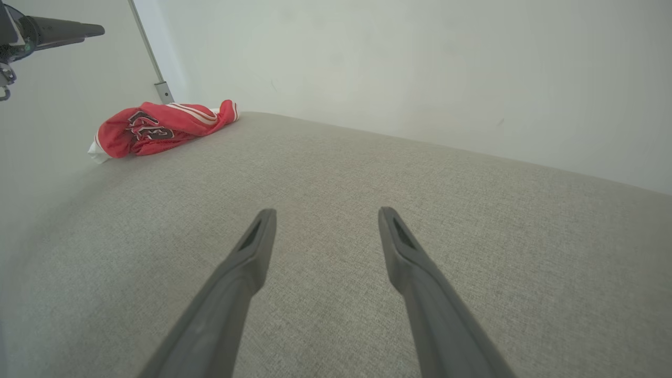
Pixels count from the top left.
**Taking depth into account, what's the distance between the point at (534, 133) and the point at (466, 100), in cm? Number only.**
12.1

**Which is farther away in this picture, the point at (466, 100) or the point at (230, 201)?**
point at (466, 100)

**How much farther from the viewer is the point at (323, 82) than the point at (117, 147), in cm? Number only.**
22.6

**How far apart are the point at (230, 201) and the point at (562, 70) in real space, point to point, in cm? Number only.**
47.6

**dist the point at (281, 40) to the point at (323, 82), in cm? Number only.**
16.1

**Is the point at (534, 133) out past 30 centimeters from the camera?**
Yes.

